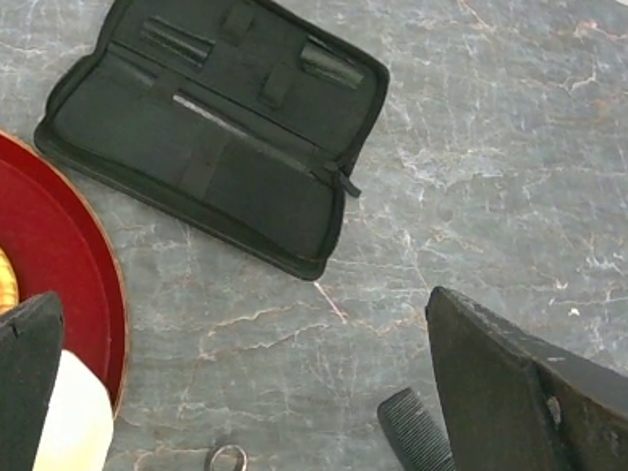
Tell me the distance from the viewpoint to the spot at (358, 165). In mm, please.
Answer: 520 mm from the camera.
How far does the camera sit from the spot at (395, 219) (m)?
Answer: It's 0.518 m away.
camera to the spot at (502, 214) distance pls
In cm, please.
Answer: It's 55.8 cm away.
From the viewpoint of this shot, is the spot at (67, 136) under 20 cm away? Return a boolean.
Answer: false
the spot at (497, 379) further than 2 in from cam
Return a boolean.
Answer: true
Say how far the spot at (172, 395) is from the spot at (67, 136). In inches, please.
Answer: Approximately 7.4 in.
